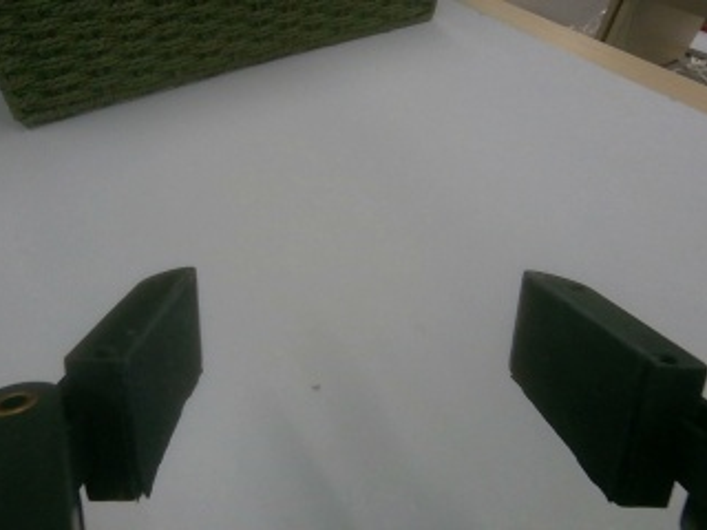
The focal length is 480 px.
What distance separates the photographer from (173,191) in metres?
0.28

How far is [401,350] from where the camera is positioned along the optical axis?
0.22 m

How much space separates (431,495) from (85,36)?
336 millimetres

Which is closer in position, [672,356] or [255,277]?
[672,356]

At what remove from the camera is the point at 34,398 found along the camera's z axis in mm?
64

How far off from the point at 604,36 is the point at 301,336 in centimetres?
185.7

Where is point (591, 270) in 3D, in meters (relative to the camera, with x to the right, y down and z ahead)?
(0.122, 0.003, 0.259)

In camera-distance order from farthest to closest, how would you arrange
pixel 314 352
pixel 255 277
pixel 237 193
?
pixel 237 193 > pixel 255 277 > pixel 314 352

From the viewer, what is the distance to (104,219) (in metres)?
0.26

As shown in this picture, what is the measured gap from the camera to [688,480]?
72 millimetres

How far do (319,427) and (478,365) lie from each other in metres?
0.07

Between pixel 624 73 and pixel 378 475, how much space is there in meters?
0.43

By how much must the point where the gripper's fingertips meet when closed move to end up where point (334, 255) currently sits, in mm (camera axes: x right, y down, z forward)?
(-10, -12, 142)

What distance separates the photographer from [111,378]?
66mm

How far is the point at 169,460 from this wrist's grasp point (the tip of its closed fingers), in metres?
0.12

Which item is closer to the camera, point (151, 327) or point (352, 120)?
point (151, 327)

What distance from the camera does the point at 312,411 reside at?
0.20 m

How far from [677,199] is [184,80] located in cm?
34.3

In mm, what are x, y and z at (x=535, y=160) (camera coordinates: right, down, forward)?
(118, -68, 323)

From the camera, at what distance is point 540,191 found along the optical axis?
0.987 feet

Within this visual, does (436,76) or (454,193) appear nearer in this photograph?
(454,193)

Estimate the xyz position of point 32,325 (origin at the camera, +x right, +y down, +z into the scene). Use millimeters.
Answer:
(-150, 29, 212)

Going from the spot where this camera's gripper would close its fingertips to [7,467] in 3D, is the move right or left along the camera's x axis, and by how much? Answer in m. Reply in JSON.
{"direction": "left", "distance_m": 0.040}

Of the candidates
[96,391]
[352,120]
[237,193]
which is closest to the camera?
[96,391]

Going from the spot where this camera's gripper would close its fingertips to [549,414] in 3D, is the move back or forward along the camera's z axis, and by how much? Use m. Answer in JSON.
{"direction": "back", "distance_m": 0.020}

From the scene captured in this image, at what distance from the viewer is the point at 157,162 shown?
0.975 ft

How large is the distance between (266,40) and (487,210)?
228 millimetres
